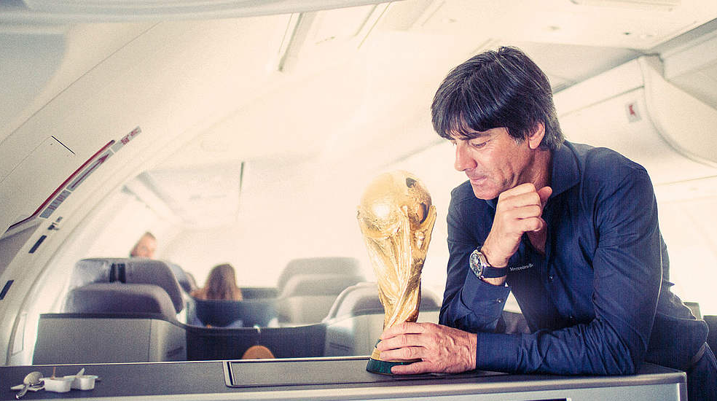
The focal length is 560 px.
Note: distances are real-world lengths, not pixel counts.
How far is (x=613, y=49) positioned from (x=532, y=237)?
3295 mm

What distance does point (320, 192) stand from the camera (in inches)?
465

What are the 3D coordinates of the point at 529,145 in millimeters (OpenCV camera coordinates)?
(405, -129, 1338)

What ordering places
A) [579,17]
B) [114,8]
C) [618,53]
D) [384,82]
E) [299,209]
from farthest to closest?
1. [299,209]
2. [384,82]
3. [618,53]
4. [579,17]
5. [114,8]

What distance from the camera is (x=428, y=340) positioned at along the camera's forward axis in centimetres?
113

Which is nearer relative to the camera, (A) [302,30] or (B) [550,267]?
(B) [550,267]

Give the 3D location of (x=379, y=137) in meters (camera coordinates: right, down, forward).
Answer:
(0.28, -0.83, 7.43)

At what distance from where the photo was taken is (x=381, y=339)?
1180 mm

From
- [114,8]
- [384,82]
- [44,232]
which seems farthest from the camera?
[384,82]

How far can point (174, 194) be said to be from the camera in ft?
27.9

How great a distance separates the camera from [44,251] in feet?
9.36

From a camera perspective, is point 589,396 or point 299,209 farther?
point 299,209

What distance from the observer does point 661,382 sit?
1.08 meters

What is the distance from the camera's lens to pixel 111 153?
265 centimetres

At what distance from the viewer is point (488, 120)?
1.26 m

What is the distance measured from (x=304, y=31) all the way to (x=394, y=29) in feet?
3.37

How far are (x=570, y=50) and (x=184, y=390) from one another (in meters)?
4.05

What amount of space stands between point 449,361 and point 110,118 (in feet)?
4.92

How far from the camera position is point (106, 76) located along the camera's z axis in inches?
63.3

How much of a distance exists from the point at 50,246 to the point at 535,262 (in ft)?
8.35

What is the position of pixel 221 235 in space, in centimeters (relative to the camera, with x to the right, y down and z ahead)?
(-406, 105, 1627)

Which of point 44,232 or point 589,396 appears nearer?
point 589,396

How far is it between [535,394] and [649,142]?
3.65 metres
